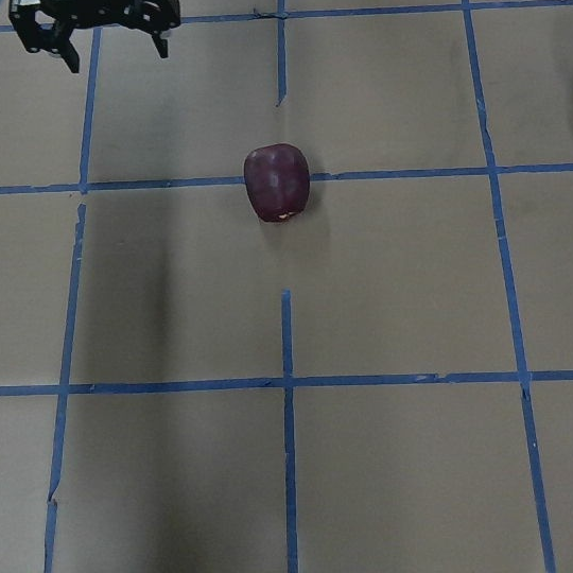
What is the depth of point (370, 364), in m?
0.79
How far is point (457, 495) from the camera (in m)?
0.73
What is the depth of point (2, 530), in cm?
74.1
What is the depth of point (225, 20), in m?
0.99
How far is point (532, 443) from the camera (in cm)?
74.8
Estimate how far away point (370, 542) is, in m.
0.72
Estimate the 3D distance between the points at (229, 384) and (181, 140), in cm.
30.2
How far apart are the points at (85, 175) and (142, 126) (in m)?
0.09
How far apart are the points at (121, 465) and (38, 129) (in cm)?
42.3
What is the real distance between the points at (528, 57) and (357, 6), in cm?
23.0
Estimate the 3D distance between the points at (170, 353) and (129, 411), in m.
0.07
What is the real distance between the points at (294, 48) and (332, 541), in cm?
58.0
